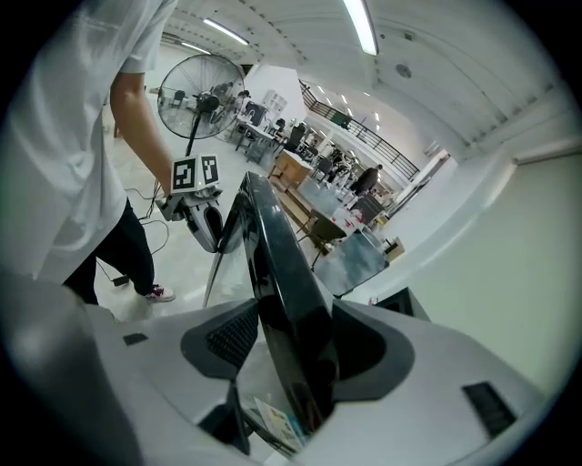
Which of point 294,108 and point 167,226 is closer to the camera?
point 167,226

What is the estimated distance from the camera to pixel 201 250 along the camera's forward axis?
1082mm

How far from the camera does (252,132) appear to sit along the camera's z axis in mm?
2963

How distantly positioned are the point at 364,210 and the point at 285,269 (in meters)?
2.887

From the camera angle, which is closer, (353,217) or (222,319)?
(222,319)

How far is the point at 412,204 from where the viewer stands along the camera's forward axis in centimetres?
238.2

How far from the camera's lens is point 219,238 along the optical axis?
0.880 feet

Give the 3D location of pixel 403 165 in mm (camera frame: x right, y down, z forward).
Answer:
(4891, -3039, 4844)

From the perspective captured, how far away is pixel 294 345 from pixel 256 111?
487.8 centimetres

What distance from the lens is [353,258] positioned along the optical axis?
144.1 centimetres

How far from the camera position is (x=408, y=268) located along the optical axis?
44.32 inches

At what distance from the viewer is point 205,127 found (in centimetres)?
269.1

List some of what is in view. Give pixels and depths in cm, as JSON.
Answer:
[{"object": "thick black door", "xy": [283, 292], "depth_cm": 10.1}]

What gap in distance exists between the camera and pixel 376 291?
4.450ft

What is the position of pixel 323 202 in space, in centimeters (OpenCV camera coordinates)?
(71.5, -75.0, 332.1)

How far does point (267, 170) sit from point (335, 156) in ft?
7.281

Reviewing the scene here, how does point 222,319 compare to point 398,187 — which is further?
point 398,187

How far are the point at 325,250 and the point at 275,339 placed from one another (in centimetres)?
217.9
